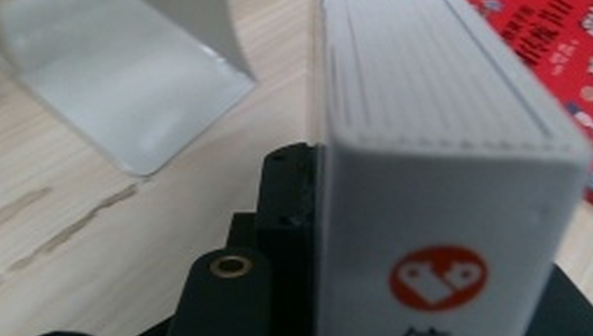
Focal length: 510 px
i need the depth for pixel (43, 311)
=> 8.0 in
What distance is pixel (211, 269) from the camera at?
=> 2.9 in
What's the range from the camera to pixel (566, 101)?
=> 11.7 in
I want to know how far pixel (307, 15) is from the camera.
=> 12.5 in
